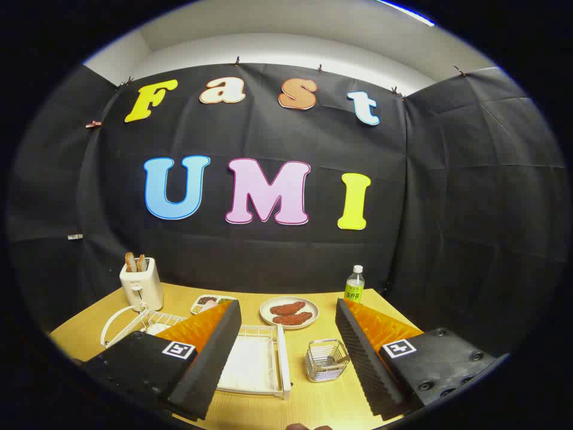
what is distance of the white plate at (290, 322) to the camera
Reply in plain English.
Roughly 526 mm from the viewpoint.
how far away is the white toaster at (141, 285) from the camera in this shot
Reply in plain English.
444 mm or so.
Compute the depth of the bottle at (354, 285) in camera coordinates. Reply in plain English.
It's about 554 mm away.
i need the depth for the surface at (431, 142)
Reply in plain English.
Somewhere near 774 mm.
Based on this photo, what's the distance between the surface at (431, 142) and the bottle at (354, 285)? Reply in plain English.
roughly 946 mm
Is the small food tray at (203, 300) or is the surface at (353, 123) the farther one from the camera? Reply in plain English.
The surface at (353, 123).
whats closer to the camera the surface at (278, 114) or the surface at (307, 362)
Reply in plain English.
The surface at (307, 362) is nearer.
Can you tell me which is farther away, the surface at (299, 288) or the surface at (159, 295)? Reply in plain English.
The surface at (299, 288) is further away.
